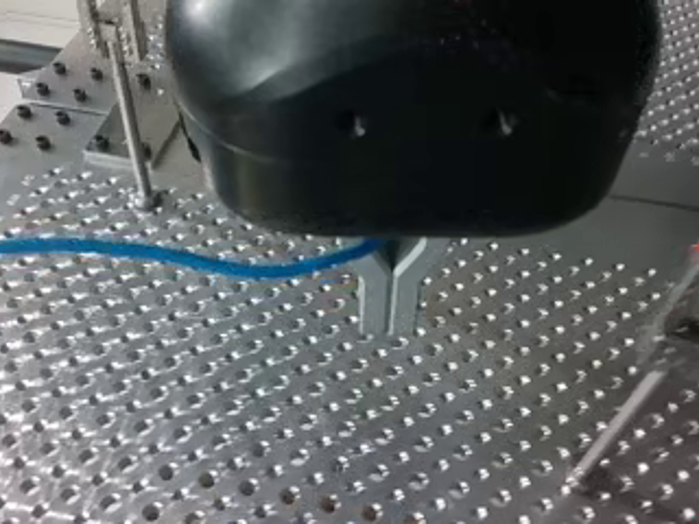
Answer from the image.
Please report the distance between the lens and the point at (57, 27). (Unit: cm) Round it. 183 centimetres
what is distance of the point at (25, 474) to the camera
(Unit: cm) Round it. 31 centimetres
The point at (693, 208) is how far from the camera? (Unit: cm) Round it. 47 centimetres
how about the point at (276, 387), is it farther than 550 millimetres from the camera no
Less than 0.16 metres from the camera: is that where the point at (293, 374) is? no
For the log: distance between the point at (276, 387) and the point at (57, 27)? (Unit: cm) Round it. 181 centimetres
